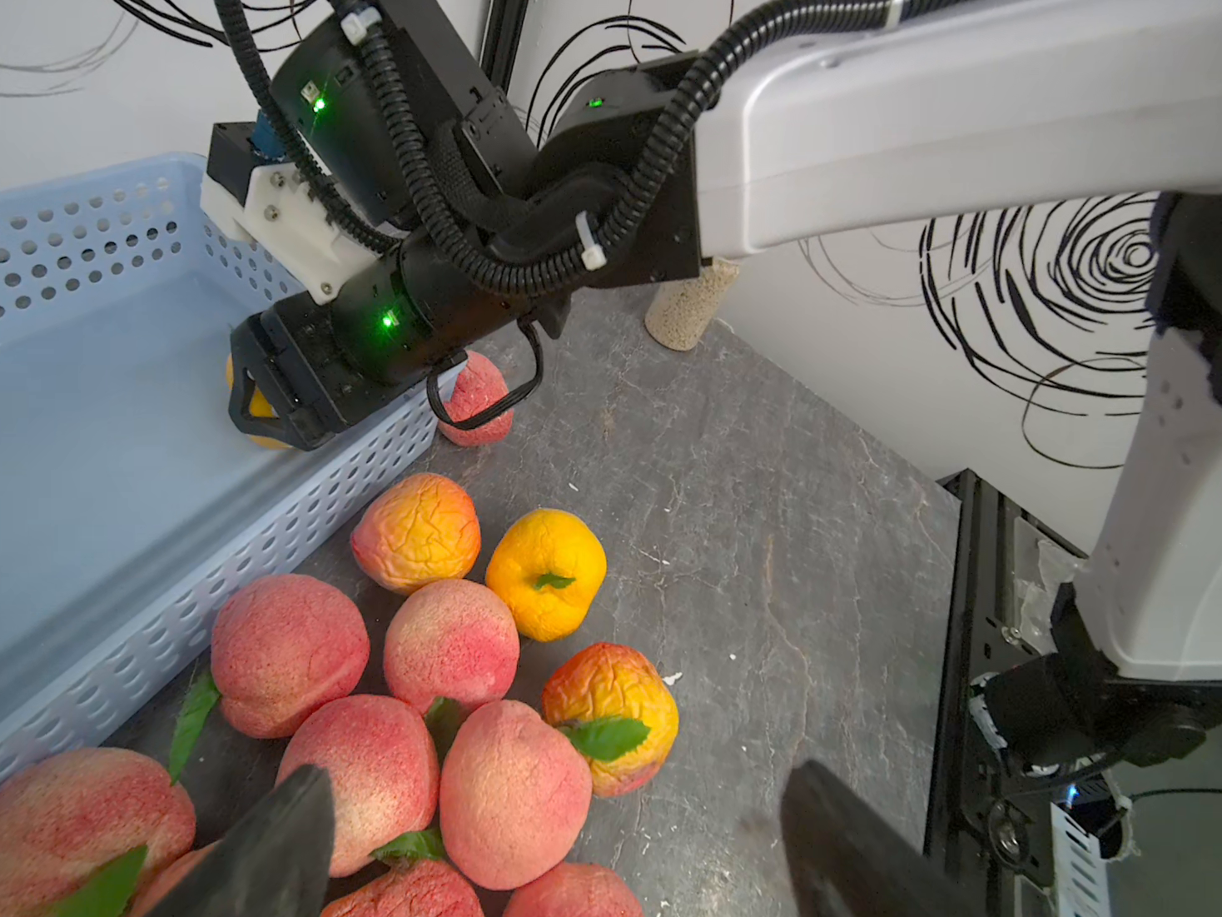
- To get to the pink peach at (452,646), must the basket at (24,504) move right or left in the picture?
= right
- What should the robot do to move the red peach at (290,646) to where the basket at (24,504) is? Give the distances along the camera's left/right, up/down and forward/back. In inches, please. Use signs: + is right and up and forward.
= -6.7, 2.2, 2.1
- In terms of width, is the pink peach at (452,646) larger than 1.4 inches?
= Yep
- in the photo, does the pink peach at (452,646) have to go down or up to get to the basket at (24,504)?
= up
